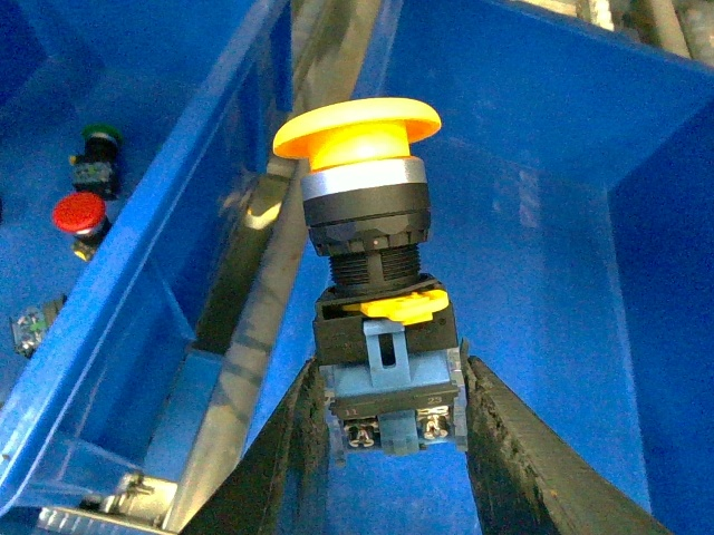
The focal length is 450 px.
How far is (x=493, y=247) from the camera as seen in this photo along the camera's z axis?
1.611ft

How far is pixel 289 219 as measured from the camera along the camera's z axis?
450mm

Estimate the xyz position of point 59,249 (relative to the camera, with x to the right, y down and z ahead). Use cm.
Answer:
(-28.2, -2.3, 41.7)

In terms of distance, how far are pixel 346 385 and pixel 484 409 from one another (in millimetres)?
28

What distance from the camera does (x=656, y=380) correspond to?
40.4 centimetres

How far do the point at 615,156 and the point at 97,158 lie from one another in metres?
0.57

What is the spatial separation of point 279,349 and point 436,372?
0.13 meters

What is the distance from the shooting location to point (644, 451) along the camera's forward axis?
39.3 centimetres

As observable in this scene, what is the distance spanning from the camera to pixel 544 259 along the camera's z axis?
49.3cm

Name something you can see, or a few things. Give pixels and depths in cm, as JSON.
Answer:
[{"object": "yellow button", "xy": [359, 190], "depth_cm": 8.6}]

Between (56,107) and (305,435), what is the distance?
0.59 metres

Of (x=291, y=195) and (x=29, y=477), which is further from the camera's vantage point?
(x=291, y=195)

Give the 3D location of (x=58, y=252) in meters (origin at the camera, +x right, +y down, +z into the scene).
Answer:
(-0.282, -0.019, 0.415)

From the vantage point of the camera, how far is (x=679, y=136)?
463mm

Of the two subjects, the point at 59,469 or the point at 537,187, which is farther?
the point at 537,187

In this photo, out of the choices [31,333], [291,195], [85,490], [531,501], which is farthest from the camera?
[291,195]

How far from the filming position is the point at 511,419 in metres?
0.07

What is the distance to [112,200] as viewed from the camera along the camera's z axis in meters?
0.45
